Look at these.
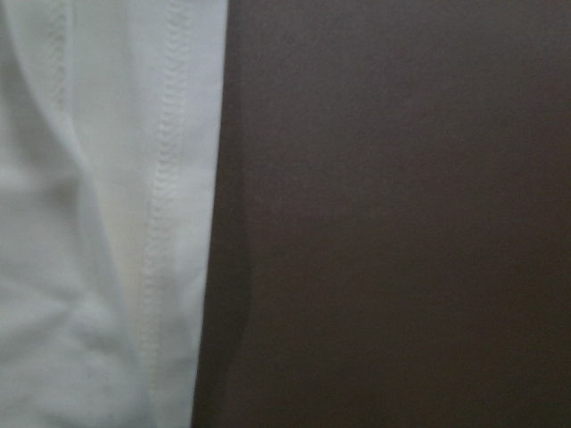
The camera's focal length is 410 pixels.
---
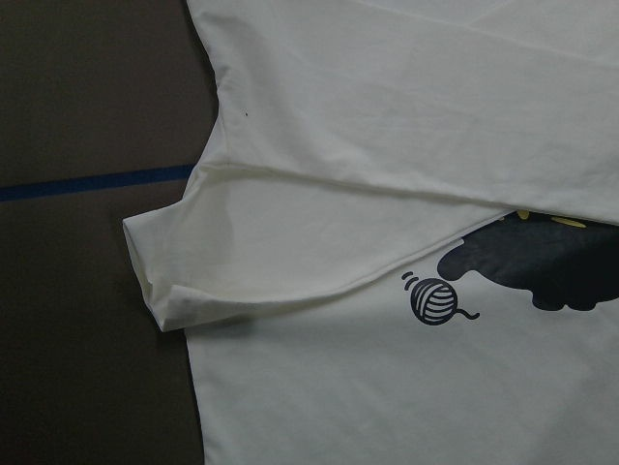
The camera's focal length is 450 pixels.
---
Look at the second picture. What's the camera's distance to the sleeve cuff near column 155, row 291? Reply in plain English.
I'd say 28.9 cm.
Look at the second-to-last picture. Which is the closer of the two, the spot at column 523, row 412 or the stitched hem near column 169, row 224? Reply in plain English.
It's the stitched hem near column 169, row 224.
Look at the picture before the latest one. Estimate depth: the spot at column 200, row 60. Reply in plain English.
The depth is 13.4 cm.
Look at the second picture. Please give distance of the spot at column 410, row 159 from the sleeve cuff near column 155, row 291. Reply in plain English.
Just about 19.6 cm.
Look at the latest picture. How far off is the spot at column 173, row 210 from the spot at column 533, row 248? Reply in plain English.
approx 24.9 cm
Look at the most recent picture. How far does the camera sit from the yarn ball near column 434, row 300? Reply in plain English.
It's 29.9 cm away.
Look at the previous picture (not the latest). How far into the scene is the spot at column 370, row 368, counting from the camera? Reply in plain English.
15.7 cm or so.
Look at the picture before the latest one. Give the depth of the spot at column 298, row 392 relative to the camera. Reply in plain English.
The spot at column 298, row 392 sits about 15.0 cm away.
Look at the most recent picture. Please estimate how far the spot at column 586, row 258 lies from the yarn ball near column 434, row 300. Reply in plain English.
It's about 11.5 cm.
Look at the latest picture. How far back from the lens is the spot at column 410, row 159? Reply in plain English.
The depth is 32.2 cm.
